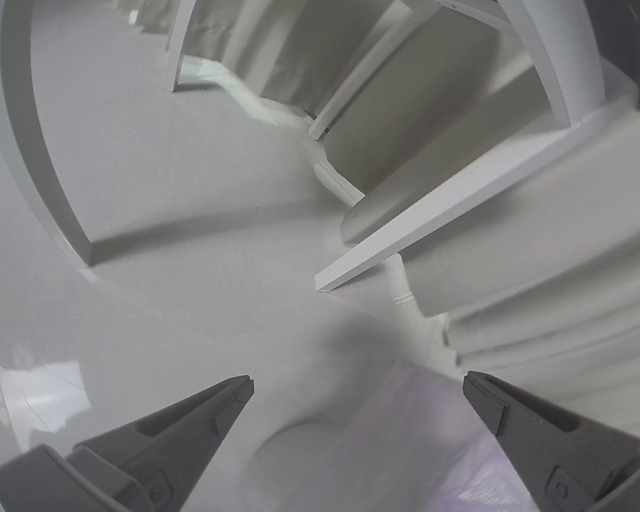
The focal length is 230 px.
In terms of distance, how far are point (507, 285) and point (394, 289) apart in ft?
0.719

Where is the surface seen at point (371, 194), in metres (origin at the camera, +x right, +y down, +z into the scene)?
(0.084, -0.103, 0.367)

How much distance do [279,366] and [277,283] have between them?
115 mm

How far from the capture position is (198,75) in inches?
16.60

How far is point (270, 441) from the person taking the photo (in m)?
0.234

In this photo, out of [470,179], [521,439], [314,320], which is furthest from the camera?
[314,320]

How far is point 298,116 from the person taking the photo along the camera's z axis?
52.7 centimetres

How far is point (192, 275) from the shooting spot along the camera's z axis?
0.905 feet

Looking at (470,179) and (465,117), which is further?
(465,117)

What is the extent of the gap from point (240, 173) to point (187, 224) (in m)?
0.135

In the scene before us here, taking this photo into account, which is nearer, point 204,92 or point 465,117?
point 465,117

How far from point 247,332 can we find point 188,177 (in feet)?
0.813

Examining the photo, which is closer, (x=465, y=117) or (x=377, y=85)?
(x=465, y=117)

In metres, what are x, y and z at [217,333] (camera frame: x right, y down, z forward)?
(-0.127, 0.092, 0.264)

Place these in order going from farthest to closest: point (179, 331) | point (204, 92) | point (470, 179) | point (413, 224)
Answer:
point (204, 92), point (179, 331), point (413, 224), point (470, 179)

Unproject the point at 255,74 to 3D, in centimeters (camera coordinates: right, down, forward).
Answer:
(-15.1, -38.8, 41.5)

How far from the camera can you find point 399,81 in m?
0.315

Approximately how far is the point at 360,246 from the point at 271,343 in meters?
0.171

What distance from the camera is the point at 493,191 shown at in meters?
0.153

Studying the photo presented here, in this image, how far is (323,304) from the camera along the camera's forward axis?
0.357 meters

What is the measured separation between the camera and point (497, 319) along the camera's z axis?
360mm

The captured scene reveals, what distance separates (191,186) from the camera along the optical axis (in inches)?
12.70

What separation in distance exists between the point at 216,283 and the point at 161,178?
7.10 inches
